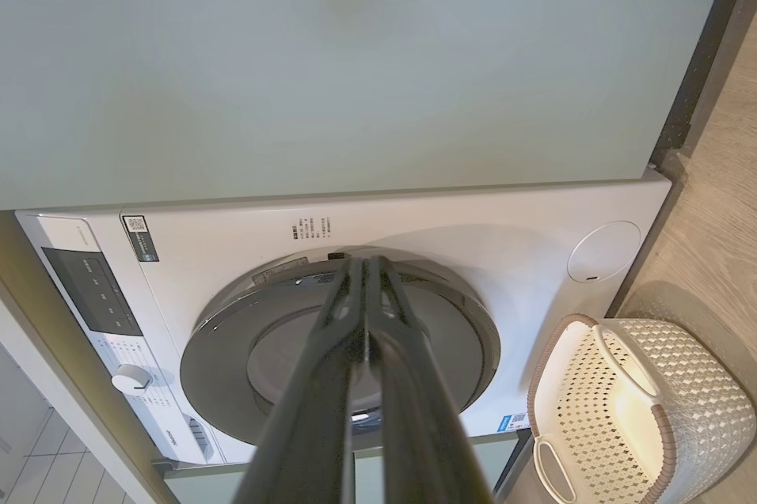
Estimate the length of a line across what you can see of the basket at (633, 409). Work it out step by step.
True size ≈ 31.6 cm
Opposite edges: (527, 409), (754, 409)
Apparent size = 754 - 527 = 227 px
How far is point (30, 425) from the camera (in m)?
1.201
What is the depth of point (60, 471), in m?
1.157
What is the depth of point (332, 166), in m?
0.419
